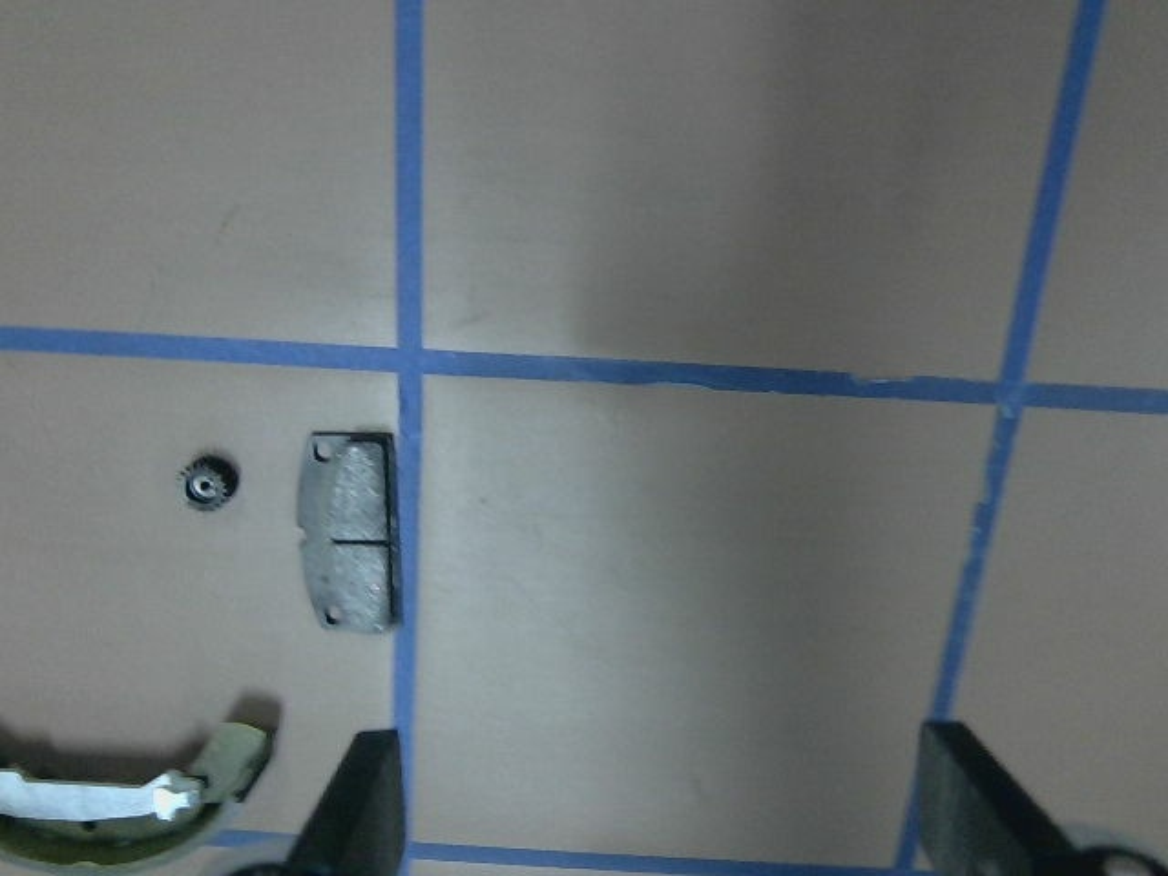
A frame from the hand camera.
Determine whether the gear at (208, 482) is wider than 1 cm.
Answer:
yes
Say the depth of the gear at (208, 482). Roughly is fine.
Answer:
17 in
